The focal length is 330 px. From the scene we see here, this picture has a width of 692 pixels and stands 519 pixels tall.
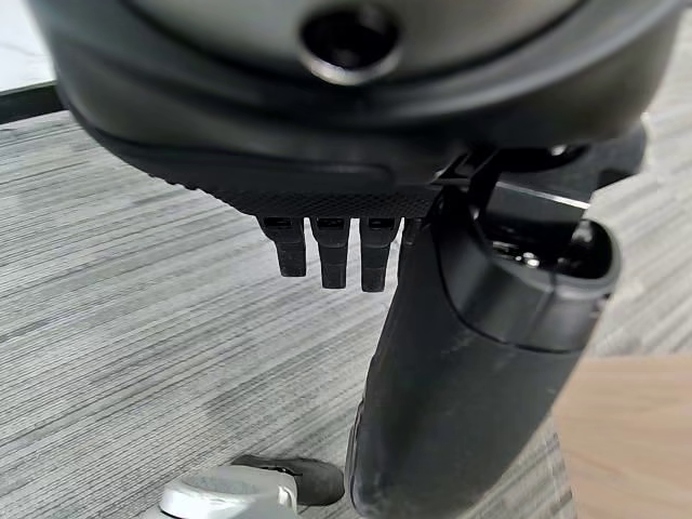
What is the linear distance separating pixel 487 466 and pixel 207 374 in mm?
520

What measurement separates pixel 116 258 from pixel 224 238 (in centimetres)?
15.9

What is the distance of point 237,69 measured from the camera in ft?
0.146

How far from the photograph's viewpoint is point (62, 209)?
50.0 centimetres

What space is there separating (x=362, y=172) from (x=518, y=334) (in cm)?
4.1

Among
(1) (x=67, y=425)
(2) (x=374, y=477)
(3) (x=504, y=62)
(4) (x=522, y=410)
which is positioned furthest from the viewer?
(1) (x=67, y=425)

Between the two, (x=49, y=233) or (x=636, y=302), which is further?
(x=636, y=302)

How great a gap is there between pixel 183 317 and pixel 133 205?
19.7cm

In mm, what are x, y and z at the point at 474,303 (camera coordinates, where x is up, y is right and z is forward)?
(-6, 21, 61)

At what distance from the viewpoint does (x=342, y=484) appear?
51.7 cm

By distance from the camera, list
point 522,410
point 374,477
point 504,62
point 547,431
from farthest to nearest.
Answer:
1. point 547,431
2. point 374,477
3. point 522,410
4. point 504,62

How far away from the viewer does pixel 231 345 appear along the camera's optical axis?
528mm

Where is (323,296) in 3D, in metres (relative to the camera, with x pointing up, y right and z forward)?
(-0.042, -0.067, 0.581)

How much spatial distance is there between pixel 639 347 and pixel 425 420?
0.931m

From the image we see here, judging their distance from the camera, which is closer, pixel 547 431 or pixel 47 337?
pixel 47 337

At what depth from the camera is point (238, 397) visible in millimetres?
515

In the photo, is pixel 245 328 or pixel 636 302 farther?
pixel 636 302

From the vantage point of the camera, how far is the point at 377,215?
8.8 centimetres

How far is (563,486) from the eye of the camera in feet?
2.072

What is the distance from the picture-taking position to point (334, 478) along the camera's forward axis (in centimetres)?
51.5

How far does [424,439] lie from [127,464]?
1.860 ft

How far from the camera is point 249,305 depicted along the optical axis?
546mm

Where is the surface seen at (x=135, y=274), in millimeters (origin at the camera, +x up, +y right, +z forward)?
(-1, -352, 512)
